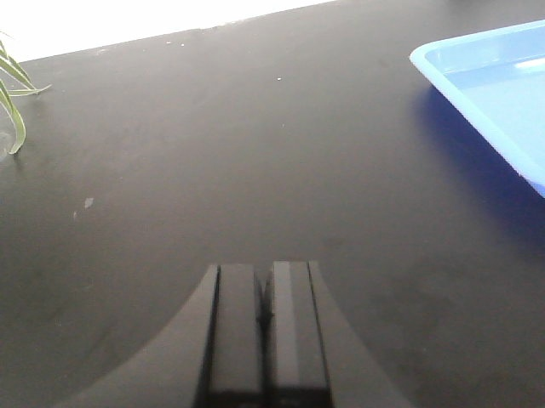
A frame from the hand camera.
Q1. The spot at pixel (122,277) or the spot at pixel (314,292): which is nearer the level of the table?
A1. The spot at pixel (122,277)

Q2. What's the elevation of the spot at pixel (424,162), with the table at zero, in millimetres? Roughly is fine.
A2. 0 millimeters

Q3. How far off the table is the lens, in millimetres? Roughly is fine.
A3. 215 millimeters

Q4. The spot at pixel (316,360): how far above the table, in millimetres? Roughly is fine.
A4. 142 millimeters

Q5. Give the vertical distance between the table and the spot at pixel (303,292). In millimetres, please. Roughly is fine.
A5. 136 millimeters

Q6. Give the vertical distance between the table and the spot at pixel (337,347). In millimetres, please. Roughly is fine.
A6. 141 millimeters

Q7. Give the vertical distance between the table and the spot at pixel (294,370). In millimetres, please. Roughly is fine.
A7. 143 millimeters

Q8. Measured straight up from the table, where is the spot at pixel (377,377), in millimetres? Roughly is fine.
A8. 144 millimeters

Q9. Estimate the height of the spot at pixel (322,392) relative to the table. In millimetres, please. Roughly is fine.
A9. 144 millimeters

